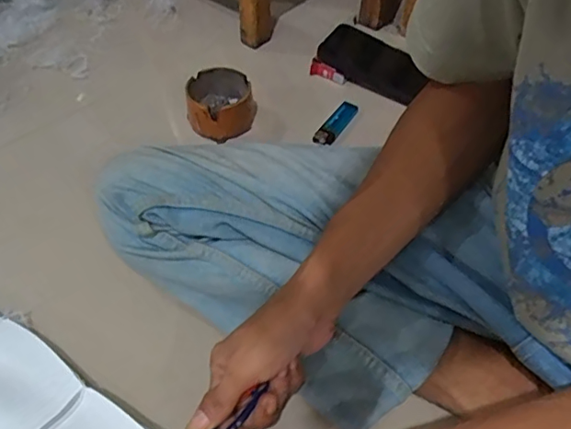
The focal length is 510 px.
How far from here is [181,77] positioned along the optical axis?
74.0cm

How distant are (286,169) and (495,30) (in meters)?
0.193

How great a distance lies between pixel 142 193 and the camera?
43.7 centimetres

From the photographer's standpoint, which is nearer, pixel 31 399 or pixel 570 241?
pixel 570 241

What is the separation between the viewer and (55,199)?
0.599 metres

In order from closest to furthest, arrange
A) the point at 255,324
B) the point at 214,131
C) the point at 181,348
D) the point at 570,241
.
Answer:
1. the point at 570,241
2. the point at 255,324
3. the point at 181,348
4. the point at 214,131

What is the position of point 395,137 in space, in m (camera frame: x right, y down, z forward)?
(0.089, -0.062, 0.422)

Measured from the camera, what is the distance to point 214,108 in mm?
681

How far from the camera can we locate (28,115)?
66.1cm

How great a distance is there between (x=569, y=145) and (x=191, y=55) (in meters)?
0.575

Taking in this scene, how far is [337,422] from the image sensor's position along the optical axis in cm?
41.8

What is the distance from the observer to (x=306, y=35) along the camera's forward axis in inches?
32.01

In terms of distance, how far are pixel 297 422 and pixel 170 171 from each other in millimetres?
239

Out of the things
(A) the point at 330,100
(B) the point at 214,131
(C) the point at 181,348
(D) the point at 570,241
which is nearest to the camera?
(D) the point at 570,241

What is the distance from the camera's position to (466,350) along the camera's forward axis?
0.422 meters

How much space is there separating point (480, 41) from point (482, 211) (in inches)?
5.30

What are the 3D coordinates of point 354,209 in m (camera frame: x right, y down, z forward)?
(0.053, -0.004, 0.396)

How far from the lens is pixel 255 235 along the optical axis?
0.433m

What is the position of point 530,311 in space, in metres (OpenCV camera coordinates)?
(0.168, 0.067, 0.362)

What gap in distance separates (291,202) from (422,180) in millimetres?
110

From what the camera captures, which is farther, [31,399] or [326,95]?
[326,95]

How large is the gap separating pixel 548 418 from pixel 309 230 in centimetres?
21.6
